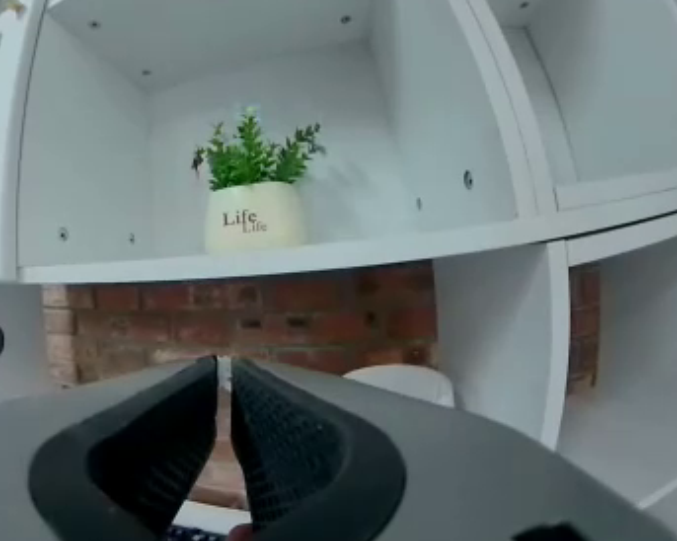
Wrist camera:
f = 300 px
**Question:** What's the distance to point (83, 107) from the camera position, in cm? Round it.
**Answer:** 23 cm.

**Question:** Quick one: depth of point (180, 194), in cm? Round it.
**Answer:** 40 cm or so.

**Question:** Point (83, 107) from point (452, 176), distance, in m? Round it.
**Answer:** My estimate is 0.41 m.

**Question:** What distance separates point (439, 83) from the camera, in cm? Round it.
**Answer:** About 23 cm from the camera.

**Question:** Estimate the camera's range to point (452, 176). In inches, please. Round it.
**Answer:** Approximately 10 in.

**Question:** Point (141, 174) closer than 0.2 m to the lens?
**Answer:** Nope

